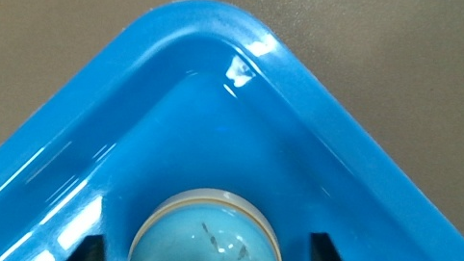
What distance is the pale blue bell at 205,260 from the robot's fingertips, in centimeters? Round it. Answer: 4 cm
